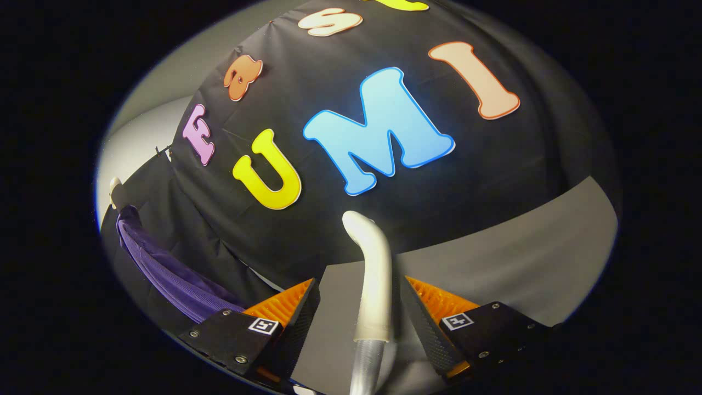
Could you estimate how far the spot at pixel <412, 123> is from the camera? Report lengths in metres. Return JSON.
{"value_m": 0.398}
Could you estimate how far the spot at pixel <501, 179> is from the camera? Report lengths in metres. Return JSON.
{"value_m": 0.395}
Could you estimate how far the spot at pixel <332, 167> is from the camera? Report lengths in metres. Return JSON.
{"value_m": 0.538}
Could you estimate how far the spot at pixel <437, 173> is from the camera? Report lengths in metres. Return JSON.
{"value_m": 0.454}
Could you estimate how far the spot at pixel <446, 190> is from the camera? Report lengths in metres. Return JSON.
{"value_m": 0.473}
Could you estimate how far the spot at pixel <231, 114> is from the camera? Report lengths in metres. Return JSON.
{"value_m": 0.500}
